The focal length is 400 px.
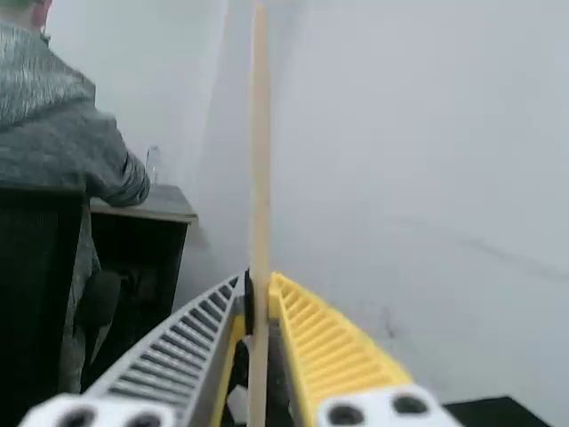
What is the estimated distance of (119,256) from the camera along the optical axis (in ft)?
4.560

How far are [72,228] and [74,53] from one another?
1058 mm

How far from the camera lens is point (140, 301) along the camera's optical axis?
144.8 cm

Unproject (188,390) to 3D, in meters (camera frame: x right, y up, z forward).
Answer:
(-0.017, -0.037, 0.082)

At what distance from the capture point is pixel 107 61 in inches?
56.15

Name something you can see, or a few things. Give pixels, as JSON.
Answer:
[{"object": "single chopstick", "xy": [259, 133]}]

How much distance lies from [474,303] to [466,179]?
0.197m

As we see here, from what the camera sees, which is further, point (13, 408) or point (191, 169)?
point (191, 169)

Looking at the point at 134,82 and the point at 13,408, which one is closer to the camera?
the point at 13,408

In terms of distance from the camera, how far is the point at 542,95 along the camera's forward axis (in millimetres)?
548

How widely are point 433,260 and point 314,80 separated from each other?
1.637 feet

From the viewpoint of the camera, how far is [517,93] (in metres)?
0.575

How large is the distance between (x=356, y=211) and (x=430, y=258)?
19.5 cm

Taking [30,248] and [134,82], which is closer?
[30,248]

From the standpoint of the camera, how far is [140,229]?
1.389 m

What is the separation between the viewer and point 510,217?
59.1 cm

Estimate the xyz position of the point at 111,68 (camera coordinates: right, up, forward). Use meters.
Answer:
(-0.576, 0.494, 1.434)

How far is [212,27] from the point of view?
1.461 meters
